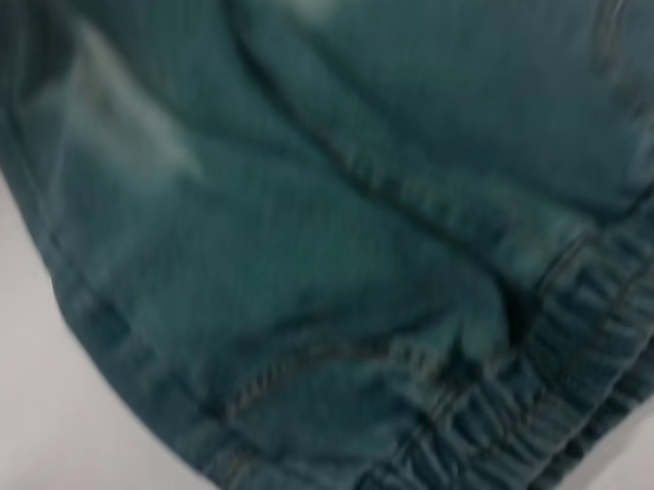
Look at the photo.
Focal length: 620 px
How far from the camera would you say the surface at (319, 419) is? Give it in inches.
I'd estimate 11 inches.
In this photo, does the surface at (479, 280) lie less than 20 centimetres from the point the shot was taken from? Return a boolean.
False
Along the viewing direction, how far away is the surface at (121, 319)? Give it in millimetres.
Close to 334 millimetres.
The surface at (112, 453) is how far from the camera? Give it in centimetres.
Depth: 31 centimetres.
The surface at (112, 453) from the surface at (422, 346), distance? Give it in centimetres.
That's roughly 16 centimetres.
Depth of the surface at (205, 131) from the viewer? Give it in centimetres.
About 36 centimetres from the camera.
